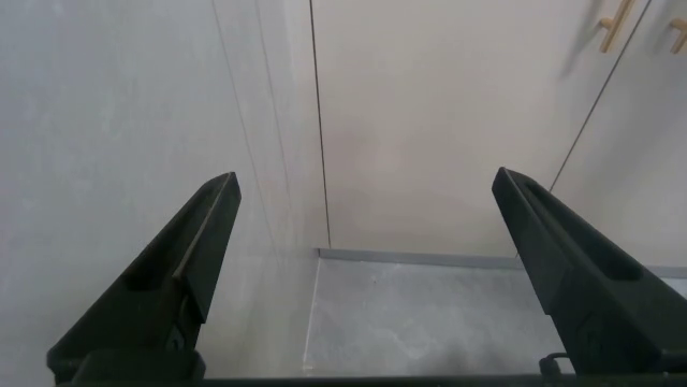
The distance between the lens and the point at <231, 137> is 27.6 centimetres.
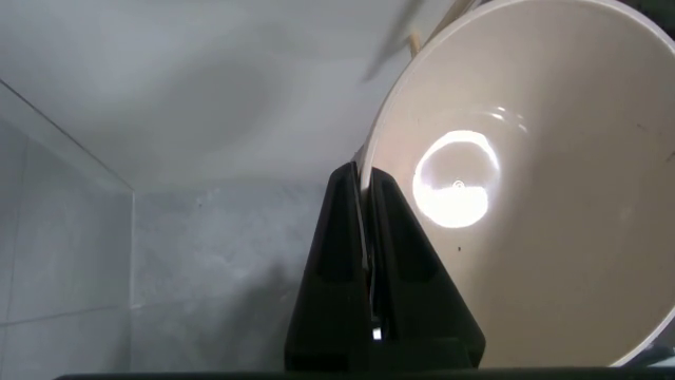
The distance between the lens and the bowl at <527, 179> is 16.9 centimetres.
